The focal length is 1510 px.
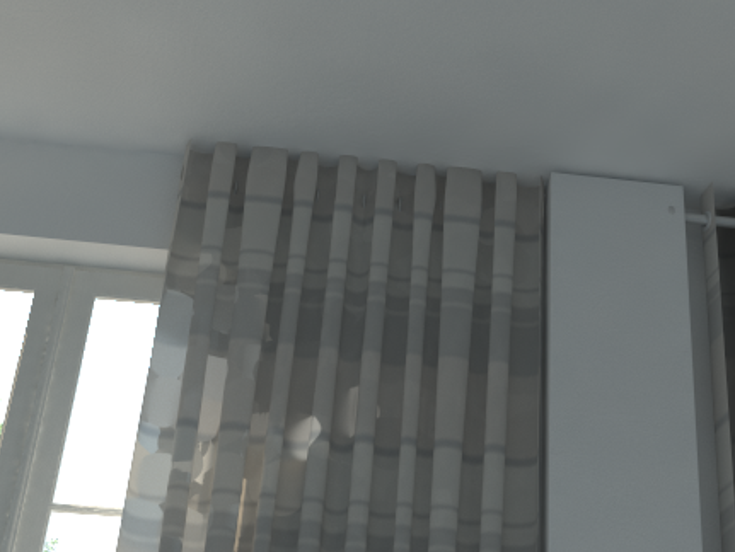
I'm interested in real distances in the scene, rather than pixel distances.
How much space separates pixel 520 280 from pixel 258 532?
3.36 ft

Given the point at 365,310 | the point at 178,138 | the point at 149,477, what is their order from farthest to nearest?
the point at 178,138
the point at 365,310
the point at 149,477

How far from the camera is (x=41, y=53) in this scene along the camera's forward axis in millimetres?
3944

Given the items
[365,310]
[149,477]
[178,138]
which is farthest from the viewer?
[178,138]

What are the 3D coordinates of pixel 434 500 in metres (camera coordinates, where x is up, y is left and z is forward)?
(-0.54, -0.16, 3.62)

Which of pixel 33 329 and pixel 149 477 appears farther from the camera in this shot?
pixel 33 329

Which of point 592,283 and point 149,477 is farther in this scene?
point 592,283

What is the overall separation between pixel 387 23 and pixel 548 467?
1.16 m

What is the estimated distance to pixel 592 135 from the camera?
4031 millimetres

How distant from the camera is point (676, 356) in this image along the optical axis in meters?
3.85

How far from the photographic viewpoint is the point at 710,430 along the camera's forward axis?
387cm

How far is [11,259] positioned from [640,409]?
5.64ft

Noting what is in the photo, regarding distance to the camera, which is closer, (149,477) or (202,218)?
(149,477)

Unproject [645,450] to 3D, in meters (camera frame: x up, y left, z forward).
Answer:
(-0.43, -0.69, 3.69)

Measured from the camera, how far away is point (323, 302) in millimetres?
3980

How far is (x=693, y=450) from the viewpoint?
12.1 ft

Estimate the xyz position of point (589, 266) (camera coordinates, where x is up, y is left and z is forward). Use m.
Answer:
(0.02, -0.59, 3.99)

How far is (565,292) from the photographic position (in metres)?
3.94

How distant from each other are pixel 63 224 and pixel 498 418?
127cm

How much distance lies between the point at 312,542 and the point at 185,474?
342 mm

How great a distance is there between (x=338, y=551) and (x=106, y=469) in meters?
0.64

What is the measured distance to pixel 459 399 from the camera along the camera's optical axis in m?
3.77

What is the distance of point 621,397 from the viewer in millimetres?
3772
